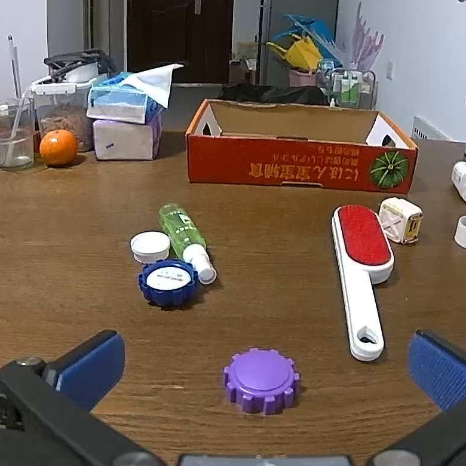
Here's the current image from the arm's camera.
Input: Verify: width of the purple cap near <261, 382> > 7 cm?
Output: no
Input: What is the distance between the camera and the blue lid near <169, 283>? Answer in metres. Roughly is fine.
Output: roughly 0.38 m
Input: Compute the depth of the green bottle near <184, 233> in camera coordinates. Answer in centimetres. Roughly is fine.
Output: roughly 44 cm
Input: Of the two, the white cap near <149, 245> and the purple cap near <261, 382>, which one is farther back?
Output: the white cap
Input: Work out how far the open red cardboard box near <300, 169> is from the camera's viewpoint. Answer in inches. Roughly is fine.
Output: roughly 24 in
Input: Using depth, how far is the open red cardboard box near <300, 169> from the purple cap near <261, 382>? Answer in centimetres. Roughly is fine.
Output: roughly 37 cm
